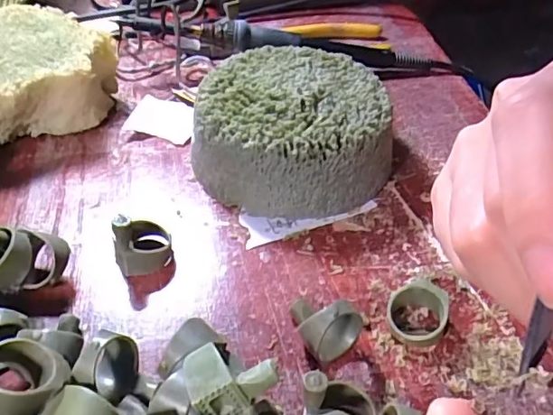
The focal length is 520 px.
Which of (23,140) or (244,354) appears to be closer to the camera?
(244,354)

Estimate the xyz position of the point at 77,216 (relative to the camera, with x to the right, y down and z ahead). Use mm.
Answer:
(-101, 4, 267)

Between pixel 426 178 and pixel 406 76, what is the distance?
10.8cm

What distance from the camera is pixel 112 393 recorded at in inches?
7.51

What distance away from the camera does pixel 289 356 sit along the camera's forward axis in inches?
8.30

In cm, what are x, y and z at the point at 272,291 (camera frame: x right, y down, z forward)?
(-0.2, 3.8, 23.4)

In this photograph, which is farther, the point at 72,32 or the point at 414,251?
the point at 72,32

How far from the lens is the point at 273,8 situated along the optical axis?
1.412 feet

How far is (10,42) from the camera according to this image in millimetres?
302

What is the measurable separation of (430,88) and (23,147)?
262 millimetres

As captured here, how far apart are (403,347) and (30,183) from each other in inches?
8.20

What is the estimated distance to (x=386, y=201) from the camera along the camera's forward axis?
27.7cm

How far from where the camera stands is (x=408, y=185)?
0.29 metres

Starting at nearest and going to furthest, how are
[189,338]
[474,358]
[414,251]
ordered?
[189,338] < [474,358] < [414,251]

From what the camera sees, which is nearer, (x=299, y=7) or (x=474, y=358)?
(x=474, y=358)

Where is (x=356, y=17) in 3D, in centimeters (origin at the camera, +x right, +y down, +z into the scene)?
(6.8, -16.3, 44.8)

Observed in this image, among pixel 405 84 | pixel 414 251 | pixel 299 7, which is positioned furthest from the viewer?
pixel 299 7

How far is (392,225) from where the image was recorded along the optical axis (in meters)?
0.27

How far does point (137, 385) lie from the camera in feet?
0.64

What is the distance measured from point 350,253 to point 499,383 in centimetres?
8.4

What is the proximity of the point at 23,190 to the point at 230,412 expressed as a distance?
0.575 feet

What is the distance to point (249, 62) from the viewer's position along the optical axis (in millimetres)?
290
